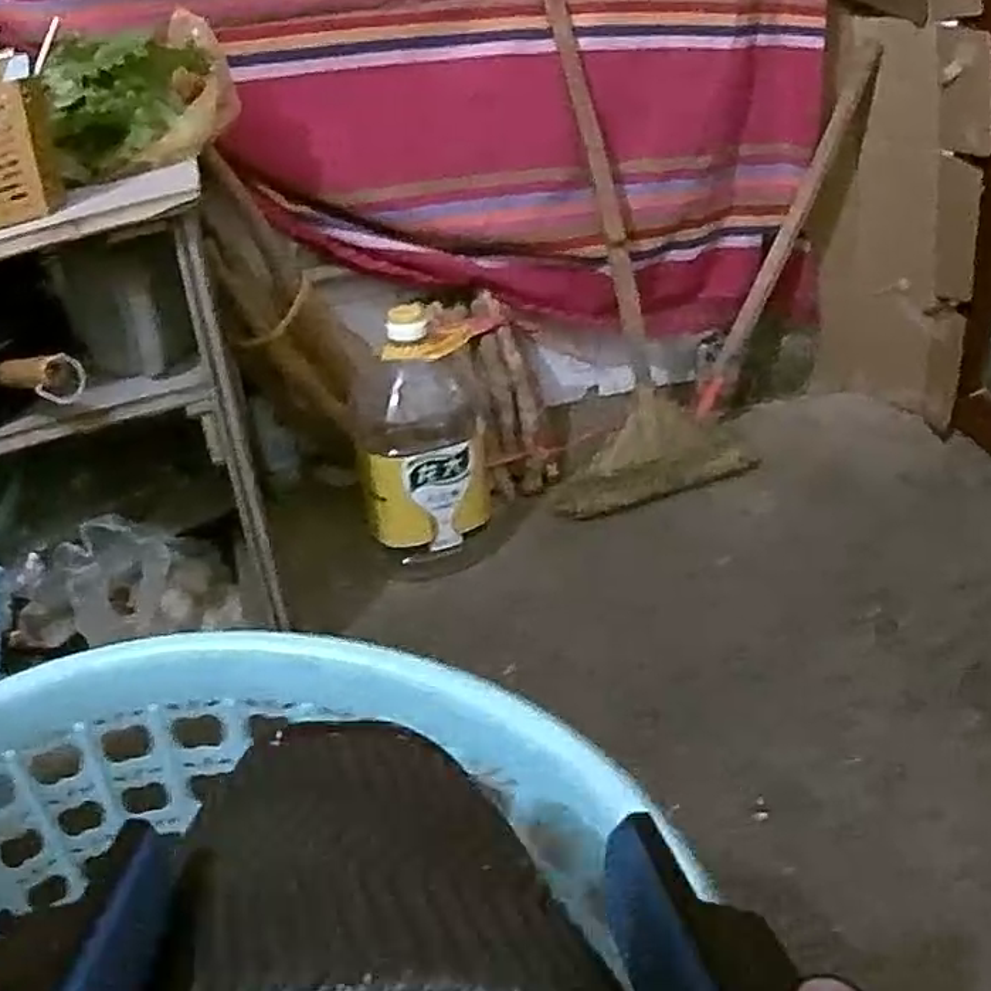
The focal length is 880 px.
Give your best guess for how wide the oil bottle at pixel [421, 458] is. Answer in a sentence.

I'd say 148 mm.

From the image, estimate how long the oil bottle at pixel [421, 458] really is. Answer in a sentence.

I'd guess 332 mm.

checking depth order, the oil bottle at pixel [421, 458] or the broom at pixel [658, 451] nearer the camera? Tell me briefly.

Closer: the oil bottle

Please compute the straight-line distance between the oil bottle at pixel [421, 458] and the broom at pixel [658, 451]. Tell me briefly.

approx 396 mm

